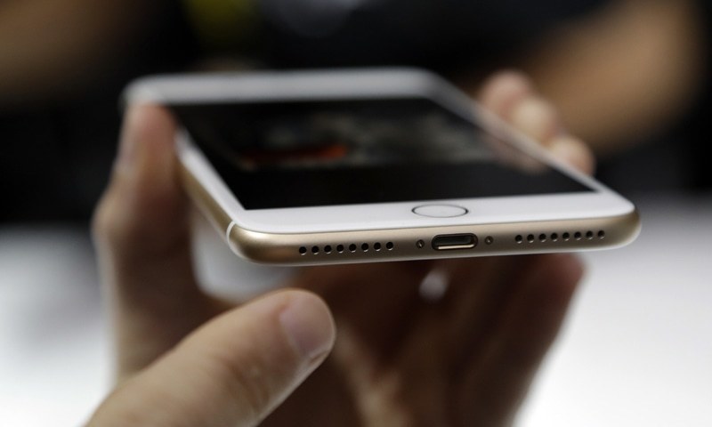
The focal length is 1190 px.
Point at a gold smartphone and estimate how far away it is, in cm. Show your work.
Pixel: (375, 168)
Opposite edges: (129, 100), (638, 218)
Apparent size = √((638 − 129)² + (218 − 100)²) = 522 px
Actual size ≈ 10.9 cm
Depth = focal length × actual size / apparent size = 1190 × 10.9 / 522 = 24.8 cm
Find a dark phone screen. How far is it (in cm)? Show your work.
Pixel: (360, 152)
Opposite edges: (192, 138), (587, 188)
Apparent size = √((587 − 192)² + (188 − 138)²) = 398 px
Actual size ≈ 8.9 cm
Depth = focal length × actual size / apparent size = 1190 × 8.9 / 398 = 26.6 cm
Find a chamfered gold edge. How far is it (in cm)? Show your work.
Pixel: (412, 237)
Opposite edges: (223, 237), (633, 237)
Apparent size = 633 − 223 = 410 px
Actual size ≈ 7.3 cm
Depth = focal length × actual size / apparent size = 1190 × 7.3 / 410 = 21.2 cm
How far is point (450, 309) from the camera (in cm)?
28.5
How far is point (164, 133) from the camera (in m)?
0.28
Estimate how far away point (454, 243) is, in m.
0.21
